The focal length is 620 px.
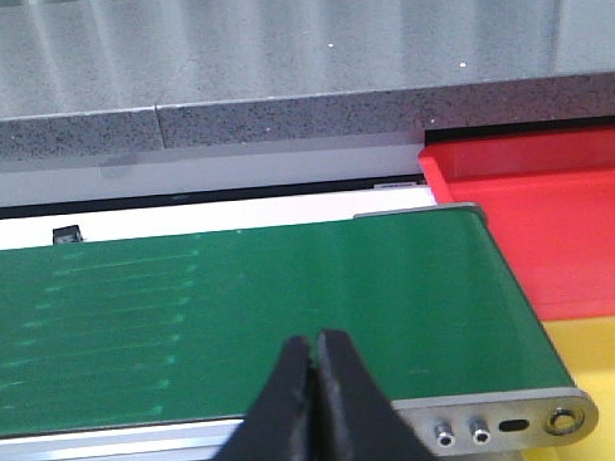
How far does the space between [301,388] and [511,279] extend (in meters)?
0.241

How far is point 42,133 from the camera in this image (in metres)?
0.517

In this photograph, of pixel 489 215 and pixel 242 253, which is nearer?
pixel 242 253

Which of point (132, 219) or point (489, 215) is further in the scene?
point (132, 219)

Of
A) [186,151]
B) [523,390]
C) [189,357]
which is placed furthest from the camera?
[186,151]

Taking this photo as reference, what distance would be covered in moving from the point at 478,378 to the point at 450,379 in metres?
0.011

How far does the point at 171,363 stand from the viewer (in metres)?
0.278

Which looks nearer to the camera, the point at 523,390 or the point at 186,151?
the point at 523,390

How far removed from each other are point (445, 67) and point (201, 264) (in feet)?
1.027

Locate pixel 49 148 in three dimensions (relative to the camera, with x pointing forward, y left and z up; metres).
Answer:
(0.524, 0.217, 0.069)

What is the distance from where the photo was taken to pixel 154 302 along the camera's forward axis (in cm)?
31.8

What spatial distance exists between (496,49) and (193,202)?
1.036 ft

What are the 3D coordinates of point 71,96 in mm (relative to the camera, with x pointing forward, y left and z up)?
(552, 210, 120)

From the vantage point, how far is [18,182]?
563 mm

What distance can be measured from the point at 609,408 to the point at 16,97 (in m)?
0.524

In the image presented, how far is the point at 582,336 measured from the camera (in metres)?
0.337

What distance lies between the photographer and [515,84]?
1.627ft

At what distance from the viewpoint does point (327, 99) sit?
0.504 m

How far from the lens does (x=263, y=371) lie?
0.879 feet

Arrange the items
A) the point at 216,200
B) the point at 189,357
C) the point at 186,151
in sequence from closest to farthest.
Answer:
the point at 189,357 < the point at 186,151 < the point at 216,200

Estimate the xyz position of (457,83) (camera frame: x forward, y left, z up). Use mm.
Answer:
(498, -121, 119)

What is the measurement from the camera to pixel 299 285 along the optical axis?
31.9 centimetres

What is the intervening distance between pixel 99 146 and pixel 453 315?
1.165ft
